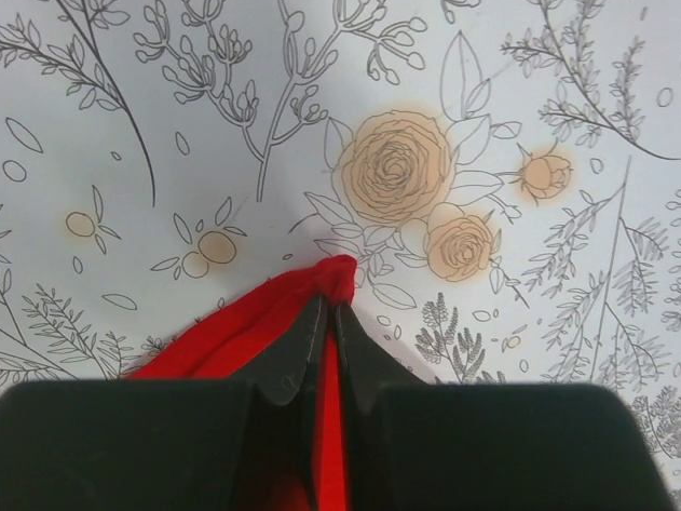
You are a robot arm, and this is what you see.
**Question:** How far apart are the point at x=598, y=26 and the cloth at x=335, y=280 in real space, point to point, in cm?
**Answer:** Straight line: 11.7 centimeters.

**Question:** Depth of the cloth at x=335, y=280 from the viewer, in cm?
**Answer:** Estimated at 14.9 centimeters.

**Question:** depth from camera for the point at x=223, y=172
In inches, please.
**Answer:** I'd say 5.2 inches.

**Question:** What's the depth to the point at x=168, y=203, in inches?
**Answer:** I'd estimate 5.2 inches.

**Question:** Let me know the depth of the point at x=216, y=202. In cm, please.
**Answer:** I'd estimate 13.5 centimeters.

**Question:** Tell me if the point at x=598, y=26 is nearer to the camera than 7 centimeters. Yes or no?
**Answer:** no

